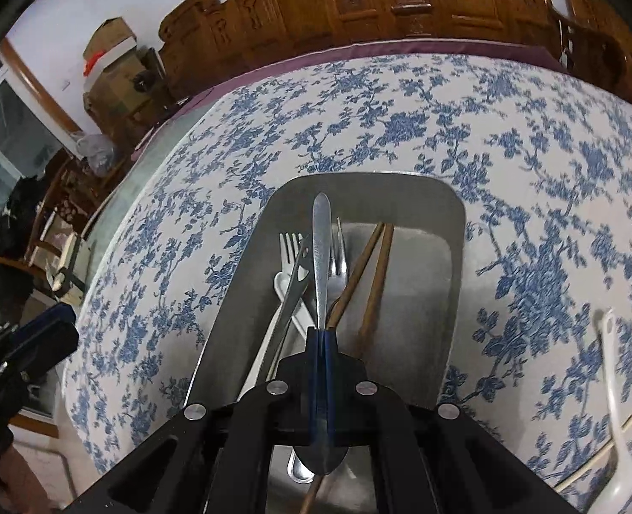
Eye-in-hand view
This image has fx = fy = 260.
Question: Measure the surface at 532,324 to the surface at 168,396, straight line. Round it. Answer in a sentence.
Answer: A straight line from the surface at 532,324 to the surface at 168,396 would be 29 centimeters long.

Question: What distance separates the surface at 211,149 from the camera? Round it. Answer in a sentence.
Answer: The camera is separated from the surface at 211,149 by 39 centimeters.

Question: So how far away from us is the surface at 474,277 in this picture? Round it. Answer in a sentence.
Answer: Looking through the camera, the surface at 474,277 is about 15 centimeters away.

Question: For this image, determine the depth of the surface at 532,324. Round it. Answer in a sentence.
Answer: The distance between the lens and the surface at 532,324 is 12 centimeters.

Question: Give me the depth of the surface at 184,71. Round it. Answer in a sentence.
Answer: The range from the camera to the surface at 184,71 is 120 centimeters.

